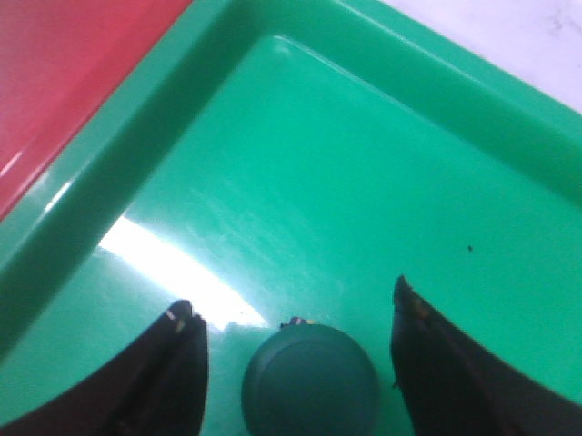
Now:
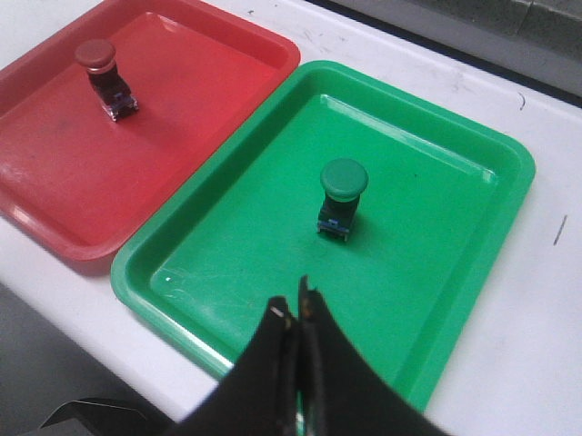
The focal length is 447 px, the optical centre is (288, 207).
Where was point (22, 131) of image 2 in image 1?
out of view
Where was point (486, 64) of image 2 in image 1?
out of view
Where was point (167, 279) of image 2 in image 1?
out of view
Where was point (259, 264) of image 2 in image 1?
out of view
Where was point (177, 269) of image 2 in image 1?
out of view
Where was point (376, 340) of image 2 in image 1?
out of view
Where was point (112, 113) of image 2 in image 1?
out of view
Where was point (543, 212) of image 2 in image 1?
out of view
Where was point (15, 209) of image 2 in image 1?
out of view
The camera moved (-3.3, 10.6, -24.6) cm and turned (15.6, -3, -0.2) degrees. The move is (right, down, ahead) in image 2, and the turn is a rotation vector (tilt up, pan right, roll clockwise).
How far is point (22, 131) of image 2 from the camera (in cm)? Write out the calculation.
Match in image 1: out of view, so can't triangulate
Estimated depth ≈ 47.1 cm
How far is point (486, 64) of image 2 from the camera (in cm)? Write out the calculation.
Match in image 1: out of view, so can't triangulate
Estimated depth ≈ 53.8 cm
